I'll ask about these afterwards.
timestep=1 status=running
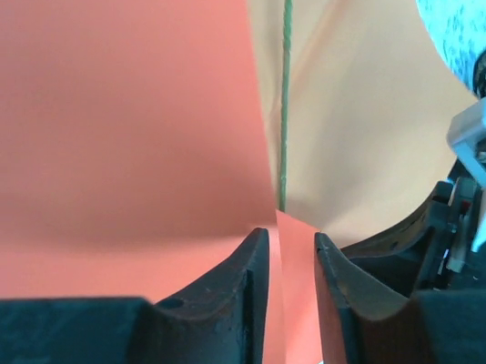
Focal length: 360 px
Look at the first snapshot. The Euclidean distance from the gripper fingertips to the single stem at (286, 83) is 0.17 metres.
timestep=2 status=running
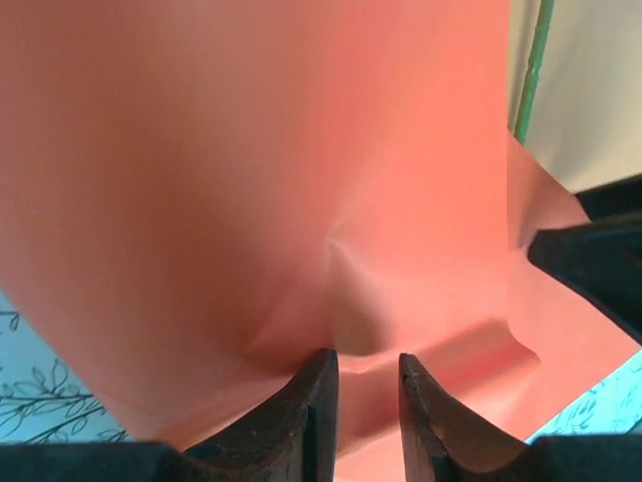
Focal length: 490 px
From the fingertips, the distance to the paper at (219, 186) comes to 0.07 metres.
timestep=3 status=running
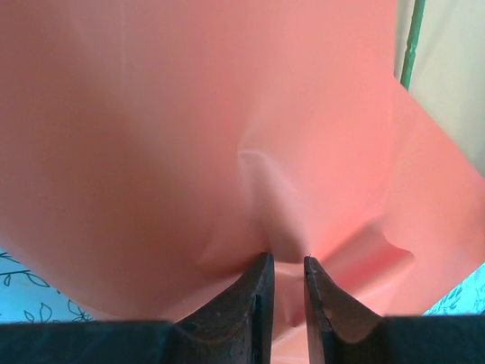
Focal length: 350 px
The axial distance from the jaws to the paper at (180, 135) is 0.01 metres.
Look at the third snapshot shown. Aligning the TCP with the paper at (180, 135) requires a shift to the left.
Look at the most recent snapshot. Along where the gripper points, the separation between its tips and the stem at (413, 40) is 0.11 metres.
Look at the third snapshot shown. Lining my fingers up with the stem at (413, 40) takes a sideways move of 0.06 metres to the right.
